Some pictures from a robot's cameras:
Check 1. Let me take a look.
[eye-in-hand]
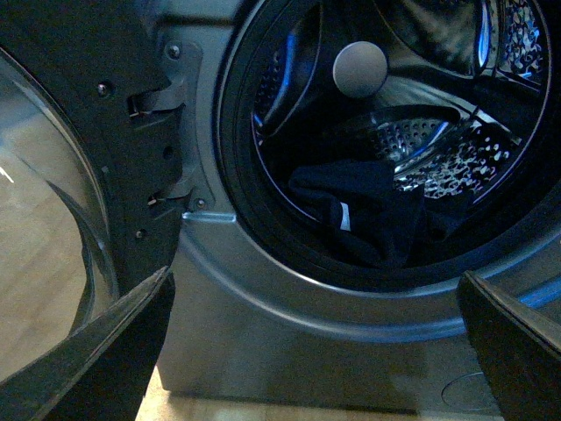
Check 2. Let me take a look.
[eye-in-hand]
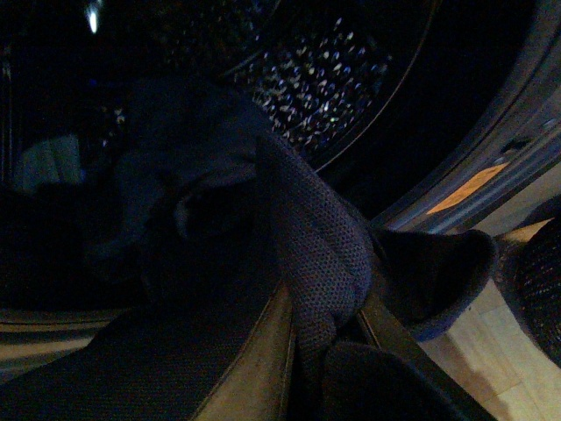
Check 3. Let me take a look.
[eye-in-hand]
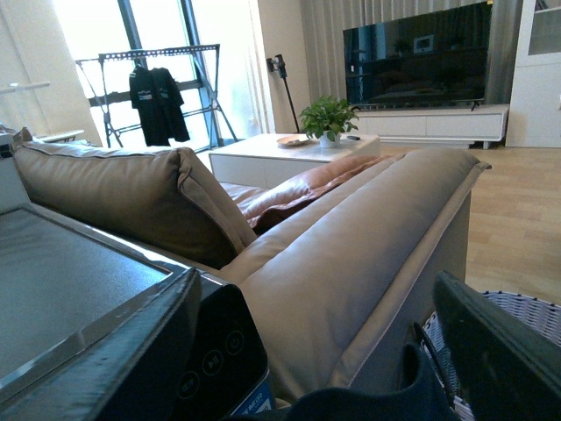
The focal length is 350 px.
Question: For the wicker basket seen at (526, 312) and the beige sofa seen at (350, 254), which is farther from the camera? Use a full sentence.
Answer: Of the wicker basket seen at (526, 312) and the beige sofa seen at (350, 254), the more remote from the camera is the wicker basket.

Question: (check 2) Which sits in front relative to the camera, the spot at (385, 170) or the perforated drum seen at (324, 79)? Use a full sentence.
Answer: Between the spot at (385, 170) and the perforated drum seen at (324, 79), the one that comes first in depth is the spot at (385, 170).

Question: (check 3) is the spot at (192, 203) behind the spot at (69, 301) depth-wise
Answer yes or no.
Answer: Yes.

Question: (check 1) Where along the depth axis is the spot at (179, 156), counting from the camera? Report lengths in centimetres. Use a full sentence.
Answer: Judging by eye, the spot at (179, 156) is 31.4 centimeters from the camera.

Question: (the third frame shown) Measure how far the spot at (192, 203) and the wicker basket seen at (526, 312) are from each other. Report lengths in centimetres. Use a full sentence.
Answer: The actual distance between the spot at (192, 203) and the wicker basket seen at (526, 312) is close to 86.0 centimeters.

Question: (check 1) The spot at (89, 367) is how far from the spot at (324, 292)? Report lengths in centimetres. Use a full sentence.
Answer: A straight line from the spot at (324, 292) to the spot at (89, 367) would be 38.5 centimeters long.

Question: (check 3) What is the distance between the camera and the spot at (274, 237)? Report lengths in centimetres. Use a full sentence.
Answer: The spot at (274, 237) lies at roughly 68.7 centimeters from the camera.

